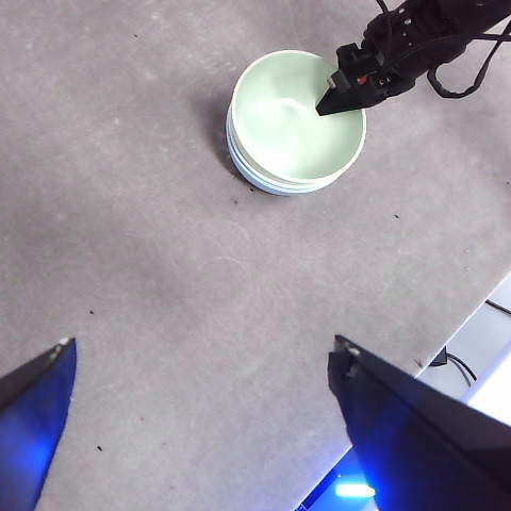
- Using the pale green bowl located at [296, 146] as the baseline, is the blue light closer to the camera or farther from it?
1: farther 2: closer
- 2: closer
- right or left: the pale green bowl located at [296, 146] position relative to gripper in the photo?
1: right 2: left
- 1: right
- Would you say the blue light sits to the left of the gripper?
1: No 2: Yes
- 1: No
- To reach the blue light, which vertical direction in the picture must the pale green bowl located at [296, 146] travel?
1: down 2: up
- 1: down
